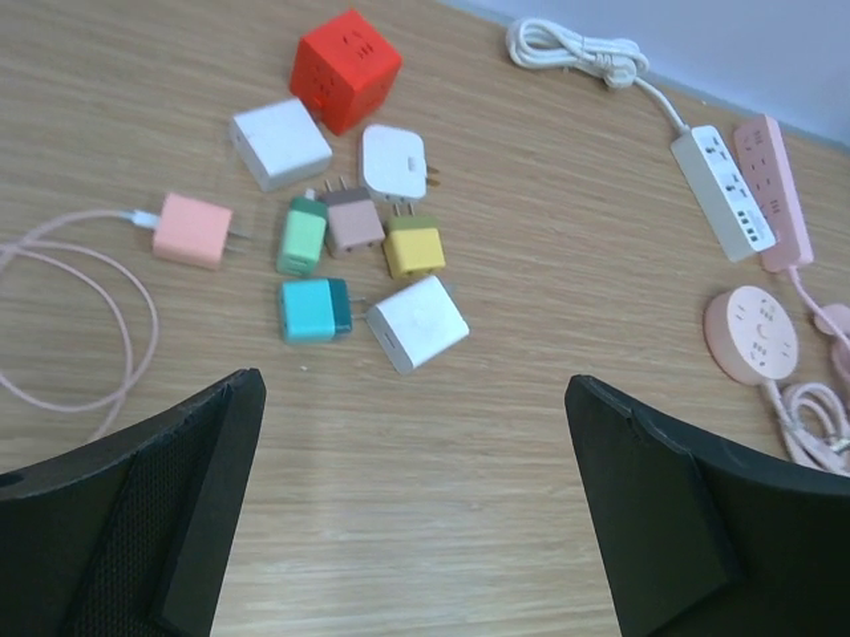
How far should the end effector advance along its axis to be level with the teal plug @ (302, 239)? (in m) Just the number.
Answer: 0.187
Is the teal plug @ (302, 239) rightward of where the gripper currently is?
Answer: No.
